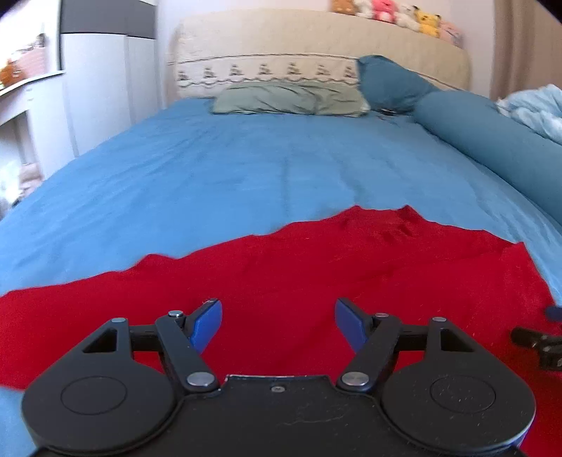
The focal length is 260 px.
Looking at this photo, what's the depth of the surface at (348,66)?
Approximately 119.2 centimetres.
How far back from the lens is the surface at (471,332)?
Approximately 17.6 centimetres.
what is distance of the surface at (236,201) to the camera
Maybe 36.0 centimetres.
